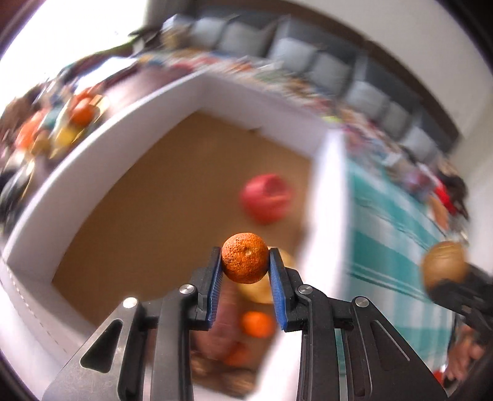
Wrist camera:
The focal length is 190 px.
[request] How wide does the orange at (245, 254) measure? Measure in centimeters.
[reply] 2.7 cm
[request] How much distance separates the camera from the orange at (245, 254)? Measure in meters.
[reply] 0.106 m
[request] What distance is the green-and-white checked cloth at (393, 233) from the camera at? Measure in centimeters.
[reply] 36.0 cm
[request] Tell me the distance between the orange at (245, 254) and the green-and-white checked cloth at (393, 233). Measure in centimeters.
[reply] 44.6 cm
